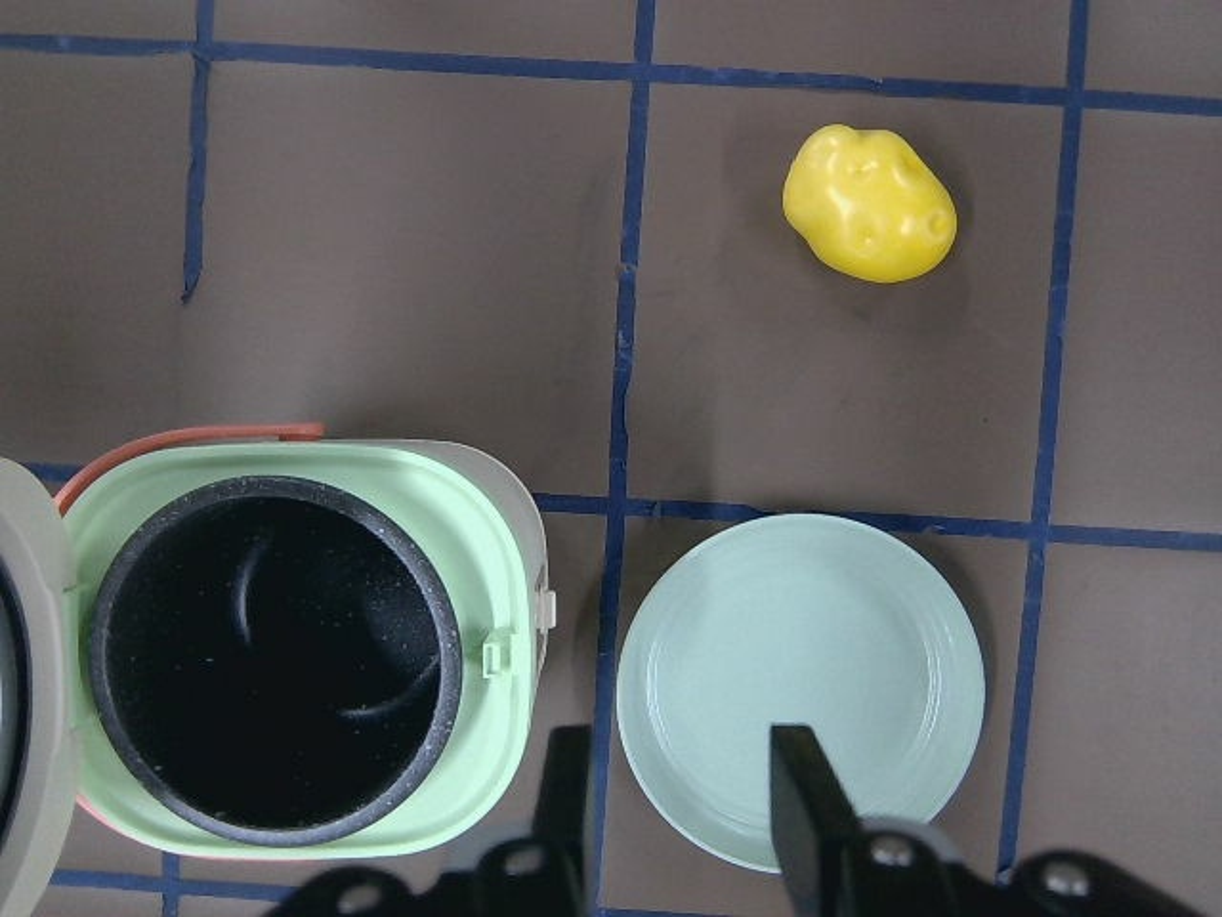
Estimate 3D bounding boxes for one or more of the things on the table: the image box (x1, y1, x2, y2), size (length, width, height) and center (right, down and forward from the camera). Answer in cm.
yellow potato: [783, 124, 957, 283], [8.8, 6.5, 4.6], [13.0, -12.9, 45.9] cm

